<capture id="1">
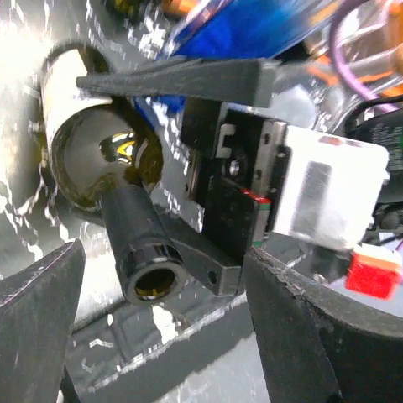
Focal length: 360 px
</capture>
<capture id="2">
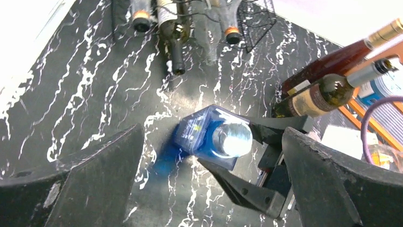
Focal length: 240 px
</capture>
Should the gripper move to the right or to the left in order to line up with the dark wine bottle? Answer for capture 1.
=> Left
